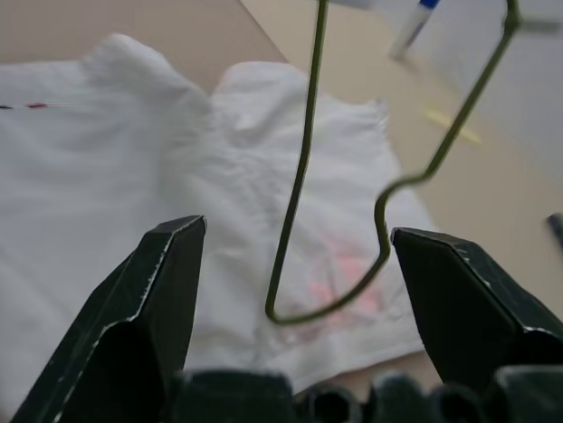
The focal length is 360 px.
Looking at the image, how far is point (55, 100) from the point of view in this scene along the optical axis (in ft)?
1.037

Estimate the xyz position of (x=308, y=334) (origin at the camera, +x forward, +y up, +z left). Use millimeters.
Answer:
(243, -84, -18)

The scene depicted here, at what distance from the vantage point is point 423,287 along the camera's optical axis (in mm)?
85

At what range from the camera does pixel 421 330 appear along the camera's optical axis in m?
0.087

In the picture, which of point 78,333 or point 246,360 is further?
point 246,360

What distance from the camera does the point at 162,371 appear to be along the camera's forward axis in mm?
63

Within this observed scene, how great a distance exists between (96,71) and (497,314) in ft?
1.273

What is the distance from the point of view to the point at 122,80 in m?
0.332

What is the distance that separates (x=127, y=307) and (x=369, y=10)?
0.919 m

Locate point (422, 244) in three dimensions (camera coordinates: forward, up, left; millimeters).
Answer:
(86, -8, -34)

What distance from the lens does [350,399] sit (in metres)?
0.058

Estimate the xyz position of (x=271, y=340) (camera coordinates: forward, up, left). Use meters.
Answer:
(0.231, -0.083, 0.006)

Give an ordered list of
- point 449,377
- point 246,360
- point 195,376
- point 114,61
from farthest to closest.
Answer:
1. point 114,61
2. point 246,360
3. point 449,377
4. point 195,376

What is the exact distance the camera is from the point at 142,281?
0.205ft

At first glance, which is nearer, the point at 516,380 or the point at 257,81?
the point at 516,380

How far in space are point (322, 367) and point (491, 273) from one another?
191mm

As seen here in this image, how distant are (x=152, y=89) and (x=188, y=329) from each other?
0.299 m

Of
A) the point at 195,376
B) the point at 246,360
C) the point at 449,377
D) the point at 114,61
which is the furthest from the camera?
the point at 114,61

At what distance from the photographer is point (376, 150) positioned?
0.433 metres

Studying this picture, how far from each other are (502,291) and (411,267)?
3.0cm

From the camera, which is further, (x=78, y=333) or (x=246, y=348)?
(x=246, y=348)

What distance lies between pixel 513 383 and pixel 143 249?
2.60 inches

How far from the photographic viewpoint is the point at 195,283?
90mm
